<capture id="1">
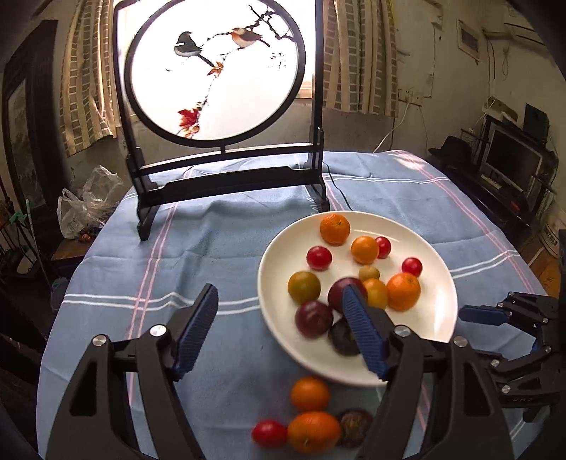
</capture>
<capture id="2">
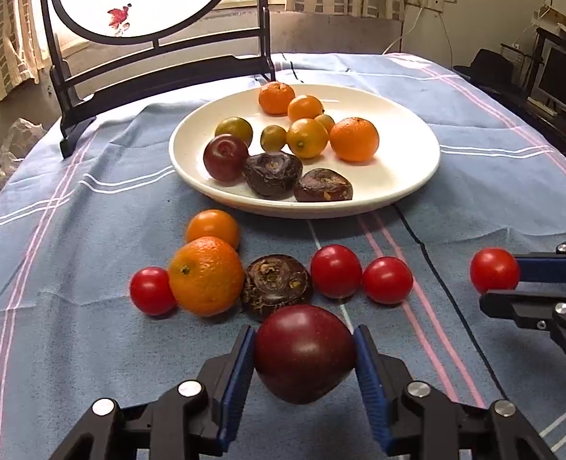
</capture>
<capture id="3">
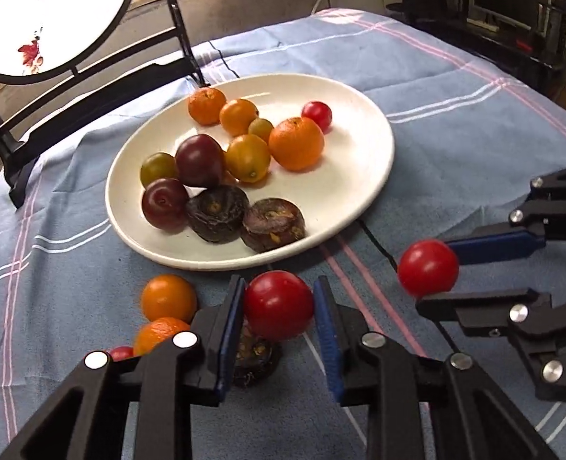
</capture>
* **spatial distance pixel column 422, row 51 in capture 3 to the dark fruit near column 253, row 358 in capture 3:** 49.4 cm.
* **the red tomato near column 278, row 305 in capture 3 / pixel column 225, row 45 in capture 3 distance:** 59.4 cm.
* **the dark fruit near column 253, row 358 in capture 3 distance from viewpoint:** 14.3 cm.
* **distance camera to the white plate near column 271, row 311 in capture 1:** 20.7 cm.
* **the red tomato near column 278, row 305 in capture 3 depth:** 11.0 cm.
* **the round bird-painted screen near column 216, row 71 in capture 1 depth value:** 26.1 cm.
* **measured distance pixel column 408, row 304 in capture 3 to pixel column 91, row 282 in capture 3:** 23.9 cm.
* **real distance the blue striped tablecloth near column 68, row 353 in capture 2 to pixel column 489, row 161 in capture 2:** 44.2 cm.
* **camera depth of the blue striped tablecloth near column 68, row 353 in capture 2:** 14.0 cm.
